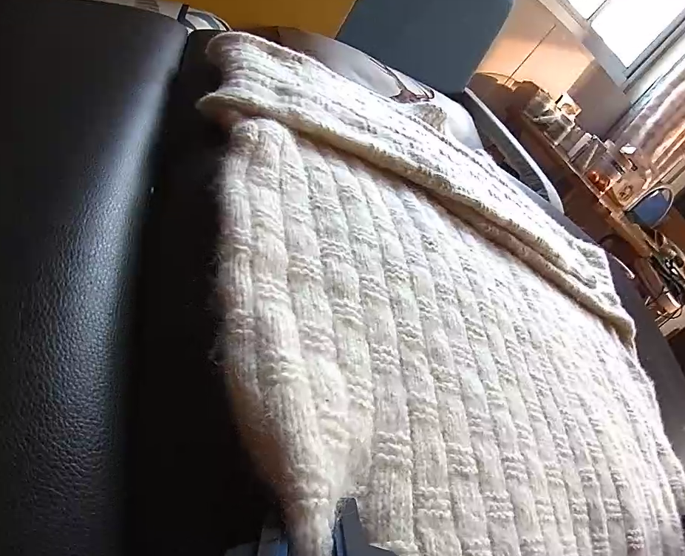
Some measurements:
**Question:** Verify: the sweater at pixel (457, 388) has smaller depth from the camera than the point at (602, 407).
[A] No
[B] Yes
**Answer:** B

**Question:** How far away does the point at (280, 139) sit from the point where this was shot?
[A] 0.47 m
[B] 0.24 m
**Answer:** B

**Question:** Looking at this photo, what's the depth of the point at (171, 288)?
[A] 0.34 m
[B] 0.17 m
[C] 0.69 m
[D] 1.41 m
**Answer:** B

**Question:** depth of the point at (417, 434)
[A] 0.16 m
[B] 0.25 m
[C] 0.06 m
[D] 0.10 m
**Answer:** A

